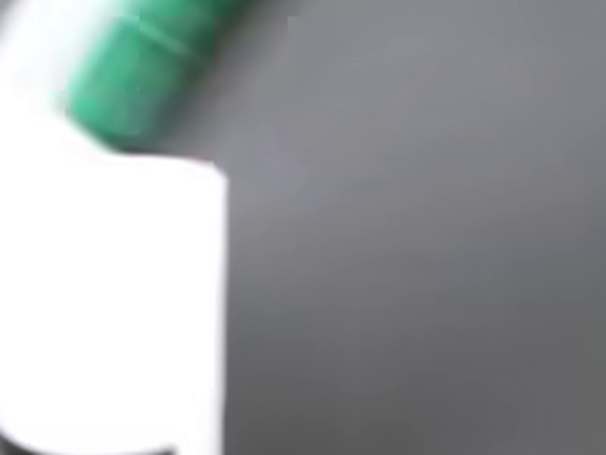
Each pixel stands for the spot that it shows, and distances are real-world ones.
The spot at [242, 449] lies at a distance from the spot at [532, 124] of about 69 mm.
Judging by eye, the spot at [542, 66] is 119 mm from the camera.
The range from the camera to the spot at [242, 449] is 139 mm.
